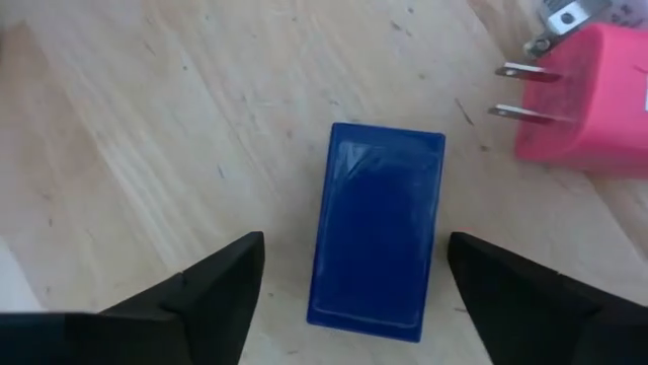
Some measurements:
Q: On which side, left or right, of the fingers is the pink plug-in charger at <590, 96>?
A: Relative to the gripper, the pink plug-in charger at <590, 96> is on the right.
